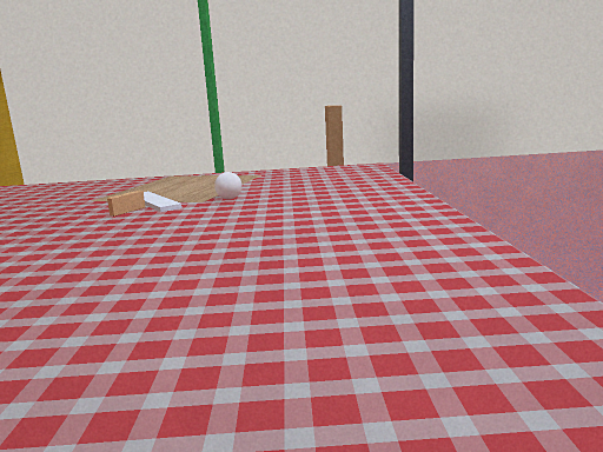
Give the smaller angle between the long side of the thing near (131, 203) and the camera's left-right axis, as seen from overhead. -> 60°.
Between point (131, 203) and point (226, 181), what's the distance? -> 143 mm.
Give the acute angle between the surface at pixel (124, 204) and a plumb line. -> 0°.
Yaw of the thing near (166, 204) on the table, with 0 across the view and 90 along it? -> 54°.
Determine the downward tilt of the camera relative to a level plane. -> 15°.
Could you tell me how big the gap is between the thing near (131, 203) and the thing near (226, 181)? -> 107 mm.
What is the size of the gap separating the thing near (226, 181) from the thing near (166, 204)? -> 61 mm.
